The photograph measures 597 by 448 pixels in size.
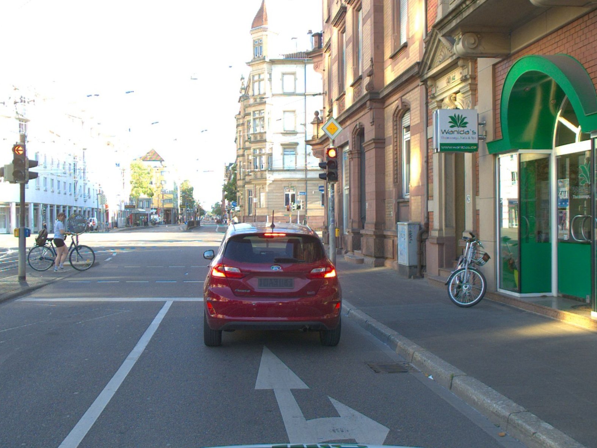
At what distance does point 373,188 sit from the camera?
1773 centimetres

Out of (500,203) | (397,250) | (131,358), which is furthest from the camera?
(397,250)

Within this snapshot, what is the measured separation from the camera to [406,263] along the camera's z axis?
571 inches

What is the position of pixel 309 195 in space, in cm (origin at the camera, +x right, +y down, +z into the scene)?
(116, -298, 6552)

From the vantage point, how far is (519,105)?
30.8 feet

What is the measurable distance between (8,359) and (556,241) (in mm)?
9669

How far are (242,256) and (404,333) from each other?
242cm

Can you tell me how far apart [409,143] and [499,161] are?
639 cm

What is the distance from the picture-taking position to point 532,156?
33.4 feet

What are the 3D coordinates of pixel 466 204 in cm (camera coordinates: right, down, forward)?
(366, -40, 1321)

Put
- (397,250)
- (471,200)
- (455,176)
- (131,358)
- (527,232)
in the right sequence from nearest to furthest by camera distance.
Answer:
1. (131,358)
2. (527,232)
3. (471,200)
4. (455,176)
5. (397,250)

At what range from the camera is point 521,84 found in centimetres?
908

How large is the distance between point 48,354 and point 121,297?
4885 millimetres

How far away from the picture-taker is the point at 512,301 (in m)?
9.79

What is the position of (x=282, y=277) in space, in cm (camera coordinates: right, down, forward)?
(-19, 58, 691)

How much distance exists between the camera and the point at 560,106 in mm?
9501

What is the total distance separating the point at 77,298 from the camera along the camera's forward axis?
1146 cm

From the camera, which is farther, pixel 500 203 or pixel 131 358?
pixel 500 203

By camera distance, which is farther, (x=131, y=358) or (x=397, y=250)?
(x=397, y=250)

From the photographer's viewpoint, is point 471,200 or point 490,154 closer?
point 490,154

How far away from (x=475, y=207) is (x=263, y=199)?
55.0 meters

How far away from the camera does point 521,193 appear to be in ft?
32.4

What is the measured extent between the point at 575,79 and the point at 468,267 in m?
3.45
